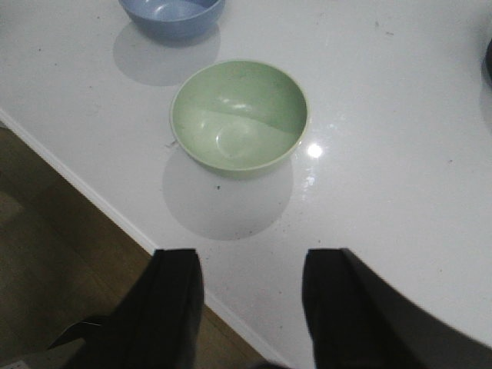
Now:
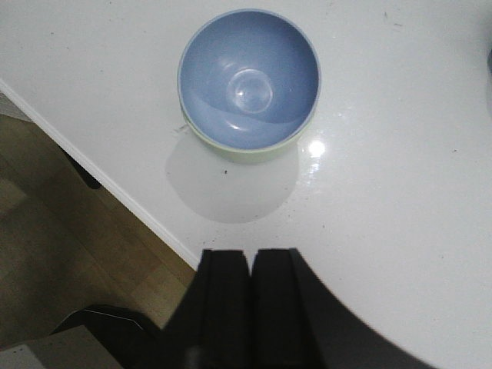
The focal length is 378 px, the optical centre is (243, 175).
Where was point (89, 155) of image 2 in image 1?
[80, 173]
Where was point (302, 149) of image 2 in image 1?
[296, 163]
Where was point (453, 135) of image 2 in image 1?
[448, 145]
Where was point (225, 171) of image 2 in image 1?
[218, 187]
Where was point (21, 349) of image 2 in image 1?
[18, 365]
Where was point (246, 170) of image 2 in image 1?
[239, 185]
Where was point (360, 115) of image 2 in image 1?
[353, 126]
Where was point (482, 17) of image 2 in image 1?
[475, 23]
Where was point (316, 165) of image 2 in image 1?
[310, 179]
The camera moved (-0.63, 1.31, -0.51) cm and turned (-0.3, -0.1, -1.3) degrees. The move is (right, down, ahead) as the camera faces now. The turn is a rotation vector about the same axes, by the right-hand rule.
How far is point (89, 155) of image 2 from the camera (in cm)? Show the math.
Match in image 1: (80, 173)
Lens distortion: small
With the camera's turn undone = (80, 173) rotated by (0.3, 0.1, 1.3) degrees = (81, 167)
Disparity in y = 167 - 155 = 12 px
Pixels from centre = 167 - 175 = -8 px
Depth = (focal length * move down - pixels from centre * move ahead) / disparity = (378 * 1.31 - (-8) * (-0.51)) / 12 = (495.18 - 4.08) / 12 = 491.1 / 12 = 40.9 cm
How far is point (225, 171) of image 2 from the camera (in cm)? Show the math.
Match in image 1: (218, 187)
Lens distortion: small
With the camera's turn undone = (218, 187) rotated by (0.3, 0.1, 1.3) degrees = (218, 184)
Disparity in y = 184 - 171 = 13 px
Pixels from centre = 184 - 175 = 9 px
Depth = (focal length * move down - pixels from centre * move ahead) / disparity = (378 * 1.31 - 9 * (-0.51)) / 13 = (495.18 - (-4.59)) / 13 = 499.77 / 13 = 38.4 cm
